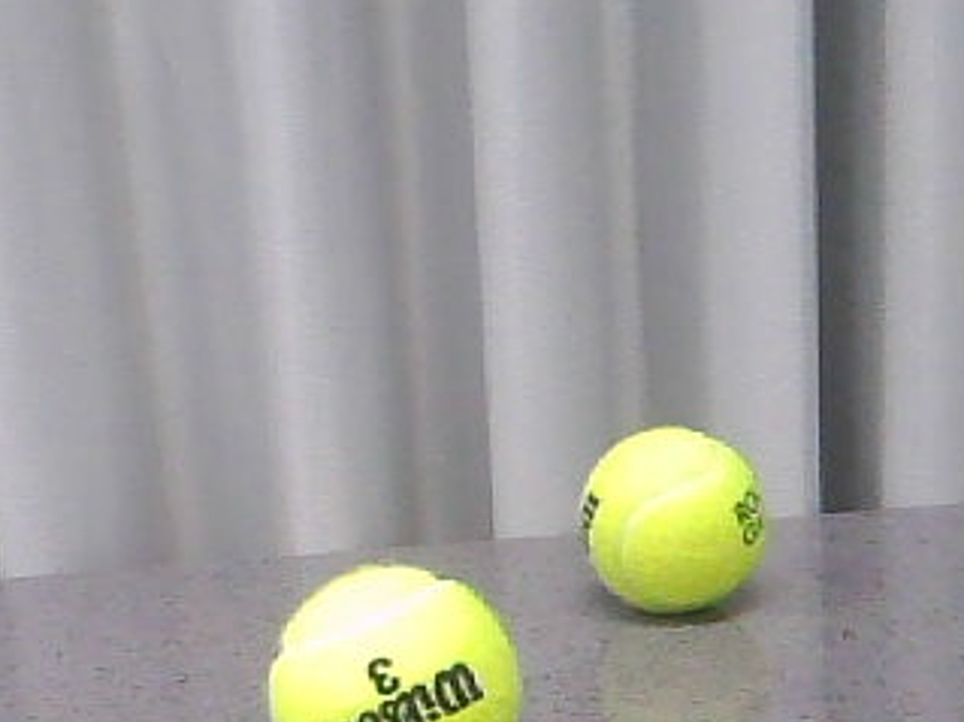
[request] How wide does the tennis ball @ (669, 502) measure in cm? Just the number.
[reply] 6.4
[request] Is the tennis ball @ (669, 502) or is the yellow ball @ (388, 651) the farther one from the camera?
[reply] tennis ball
